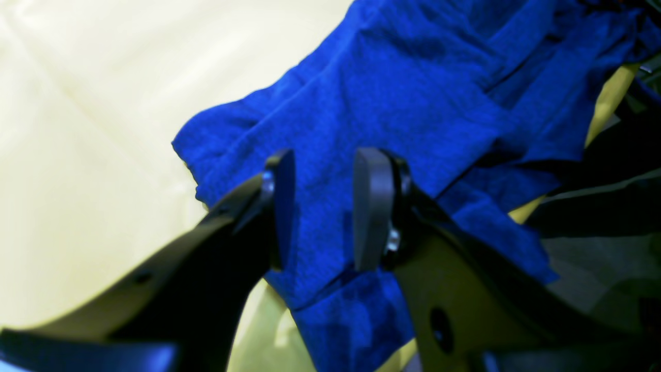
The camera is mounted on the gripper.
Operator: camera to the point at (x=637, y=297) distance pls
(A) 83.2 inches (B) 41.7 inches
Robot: B
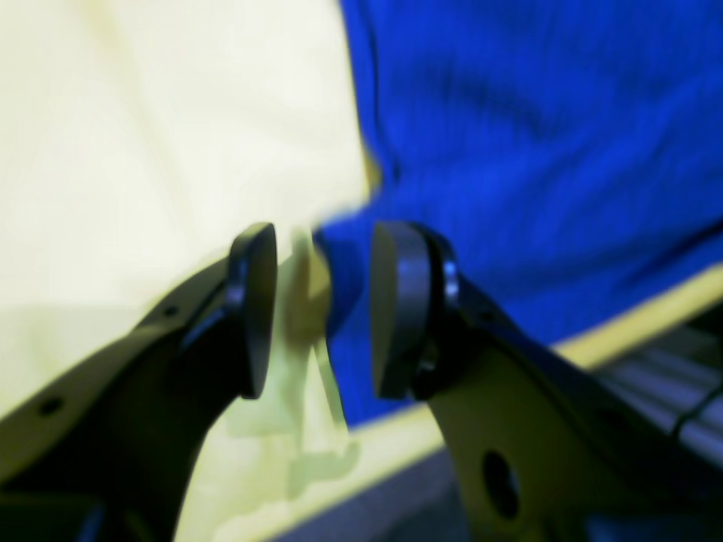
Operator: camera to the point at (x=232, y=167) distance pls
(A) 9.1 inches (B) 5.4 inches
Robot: B
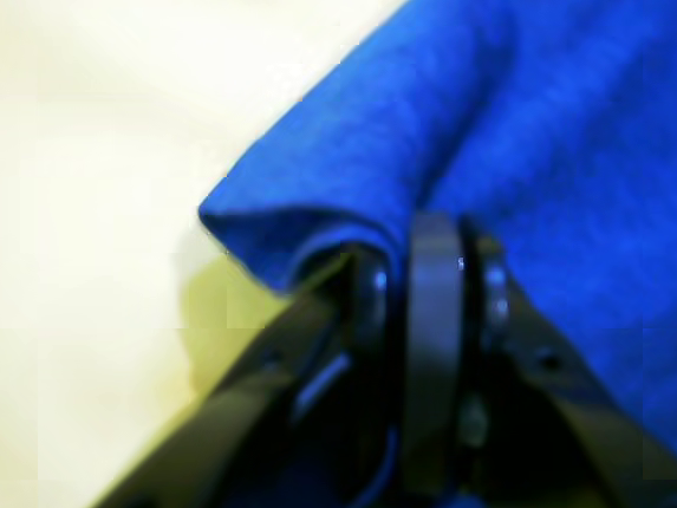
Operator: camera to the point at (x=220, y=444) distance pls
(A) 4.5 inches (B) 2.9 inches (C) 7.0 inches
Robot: B
